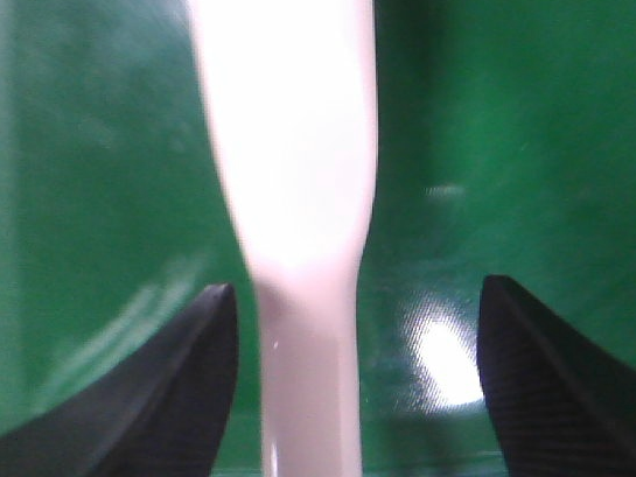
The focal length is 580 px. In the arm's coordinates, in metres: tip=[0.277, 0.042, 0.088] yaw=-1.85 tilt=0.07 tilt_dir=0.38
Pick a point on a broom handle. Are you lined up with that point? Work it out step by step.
Broom handle: pixel (288, 149)
Going straight down, the gripper lands at: (357, 281)
Gap right in the image ≈ -0.016 m
Gap up in the image ≈ 0.031 m
Image right, in the arm's axes = (cos(yaw), sin(yaw)) = (cos(-1.85), sin(-1.85)) = (-0.276, -0.961)
Image up, in the arm's axes = (-sin(yaw), cos(yaw)) = (0.961, -0.276)
Move = gap right * image right + gap up * image up = -0.016 * (-0.276, -0.961) + 0.031 * (0.961, -0.276) = (0.034, 0.007) m
Target = tip + move = (0.277, 0.042) + (0.034, 0.007) = (0.311, 0.049) m
Distance to move = sqrt(0.034^2 + 0.007^2) = 0.035 m
Lined up (within 0.02 m)? 0.035 >= 0.02, so no
